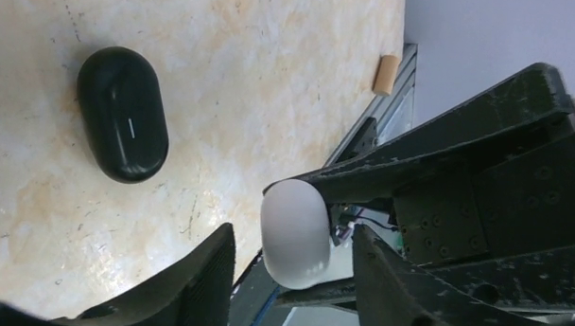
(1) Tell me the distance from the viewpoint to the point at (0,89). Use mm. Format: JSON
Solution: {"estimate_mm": 163}
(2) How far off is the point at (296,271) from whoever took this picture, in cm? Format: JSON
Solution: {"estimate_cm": 14.2}
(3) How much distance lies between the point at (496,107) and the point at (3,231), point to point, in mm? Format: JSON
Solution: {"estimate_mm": 208}
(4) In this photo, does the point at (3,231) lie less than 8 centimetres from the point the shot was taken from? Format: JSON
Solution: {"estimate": false}
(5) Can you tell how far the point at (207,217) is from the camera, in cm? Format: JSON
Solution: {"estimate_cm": 29.8}
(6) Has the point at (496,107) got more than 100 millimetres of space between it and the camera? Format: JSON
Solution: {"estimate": true}
